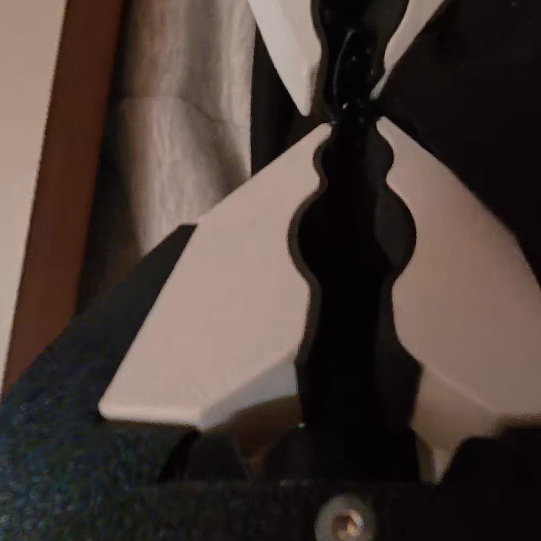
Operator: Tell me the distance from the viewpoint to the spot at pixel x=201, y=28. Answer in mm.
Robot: 168
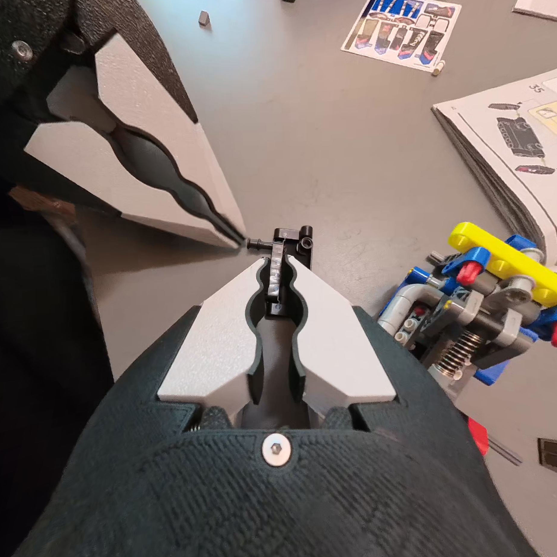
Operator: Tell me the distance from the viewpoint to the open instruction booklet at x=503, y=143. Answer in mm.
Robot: 162
